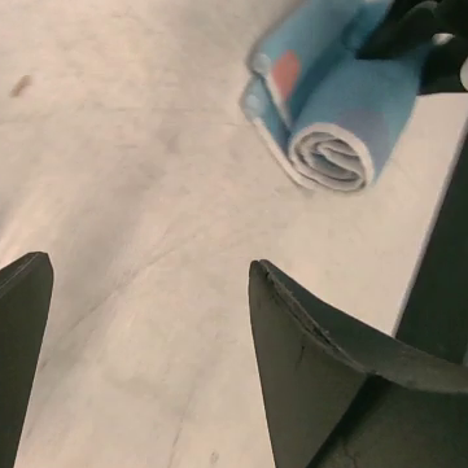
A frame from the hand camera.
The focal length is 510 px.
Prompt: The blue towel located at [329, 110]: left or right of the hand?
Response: right

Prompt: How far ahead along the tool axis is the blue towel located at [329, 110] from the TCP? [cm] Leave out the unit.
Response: 14.7

